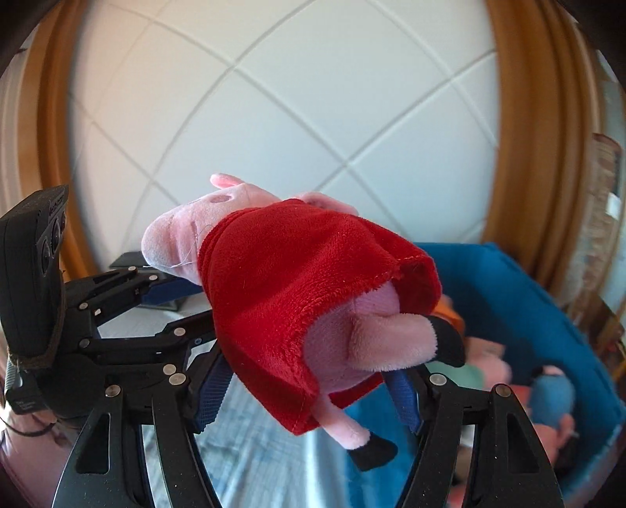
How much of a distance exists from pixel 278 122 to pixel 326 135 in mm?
126

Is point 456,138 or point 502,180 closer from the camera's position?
point 502,180

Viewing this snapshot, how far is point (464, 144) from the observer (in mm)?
504

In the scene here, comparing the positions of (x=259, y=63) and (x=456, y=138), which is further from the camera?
(x=456, y=138)

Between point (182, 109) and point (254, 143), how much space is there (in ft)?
0.801

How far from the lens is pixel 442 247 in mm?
481

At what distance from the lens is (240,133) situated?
536 millimetres

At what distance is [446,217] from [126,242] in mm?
1077

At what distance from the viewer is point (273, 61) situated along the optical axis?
1.421ft

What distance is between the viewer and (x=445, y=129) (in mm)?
492

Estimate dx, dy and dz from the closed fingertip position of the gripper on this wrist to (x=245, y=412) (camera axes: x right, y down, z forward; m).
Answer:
(-0.137, 0.278, 0.307)

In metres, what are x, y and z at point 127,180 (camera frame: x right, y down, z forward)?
(-0.591, -0.282, 0.588)

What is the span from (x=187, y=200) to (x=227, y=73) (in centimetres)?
38.4

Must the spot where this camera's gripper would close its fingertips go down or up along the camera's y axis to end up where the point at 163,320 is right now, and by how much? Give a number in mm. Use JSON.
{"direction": "down", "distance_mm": 139}

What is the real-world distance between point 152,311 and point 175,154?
0.528 meters

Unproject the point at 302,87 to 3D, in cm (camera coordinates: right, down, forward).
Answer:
(-1.5, -43.8, 47.3)

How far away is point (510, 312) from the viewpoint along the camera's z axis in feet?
1.236

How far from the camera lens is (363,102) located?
0.483 metres

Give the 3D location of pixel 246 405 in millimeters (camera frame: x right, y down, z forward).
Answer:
(-135, 304, 453)

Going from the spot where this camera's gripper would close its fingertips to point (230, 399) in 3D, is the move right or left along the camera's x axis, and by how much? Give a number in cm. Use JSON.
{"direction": "left", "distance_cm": 17.6}

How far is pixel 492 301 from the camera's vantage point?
44.1cm

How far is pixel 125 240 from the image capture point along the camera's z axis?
69.6 centimetres

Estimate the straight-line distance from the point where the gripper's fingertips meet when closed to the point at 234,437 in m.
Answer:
0.429

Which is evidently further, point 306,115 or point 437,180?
point 437,180

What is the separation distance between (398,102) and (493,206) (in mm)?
378
